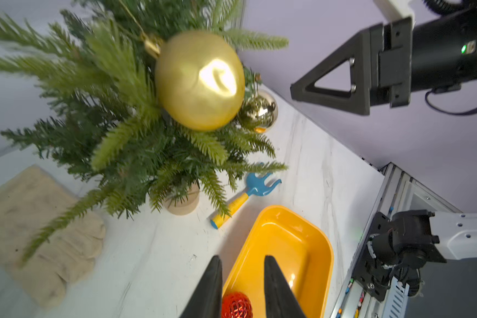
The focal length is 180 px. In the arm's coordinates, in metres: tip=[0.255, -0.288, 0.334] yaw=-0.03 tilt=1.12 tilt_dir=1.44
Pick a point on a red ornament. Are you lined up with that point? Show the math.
Red ornament: pixel (236, 309)
Where the gripper would land if lowered straight down: (214, 296)
Gap right in the picture ≈ 0.037 m
Gap up in the picture ≈ -0.019 m
Picture right, in the arm's axes = (cos(yaw), sin(yaw)) = (cos(-0.03), sin(-0.03)) = (1.000, -0.030)
Picture up, in the arm's axes = (-sin(yaw), cos(yaw)) = (0.030, 1.000)
Move = gap right × picture right + gap up × picture up = 0.037 × (1.000, -0.030) + (-0.019) × (0.030, 1.000) = (0.036, -0.020) m
Goal = tip + move = (0.255, -0.288) + (0.036, -0.020) = (0.291, -0.308) m
Distance to move = √(0.036² + (-0.020)²) = 0.041 m
Lined up (within 0.02 m)? 0.041 ≥ 0.02, so no
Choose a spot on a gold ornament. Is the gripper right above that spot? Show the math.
Gold ornament: pixel (199, 74)
Where the gripper would land if lowered straight down: (214, 296)
Gap right in the picture ≈ -0.034 m
Gap up in the picture ≈ 0.078 m
Picture right, in the arm's axes = (cos(yaw), sin(yaw)) = (cos(-0.03), sin(-0.03)) = (1.000, -0.030)
Picture up, in the arm's axes = (-sin(yaw), cos(yaw)) = (0.030, 1.000)
Move = gap right × picture right + gap up × picture up = -0.034 × (1.000, -0.030) + 0.078 × (0.030, 1.000) = (-0.032, 0.079) m
Goal = tip + move = (0.255, -0.288) + (-0.032, 0.079) = (0.223, -0.209) m
Distance to move = √((-0.032)² + 0.079²) = 0.085 m
Lined up (within 0.02 m)? 0.085 ≥ 0.02, so no
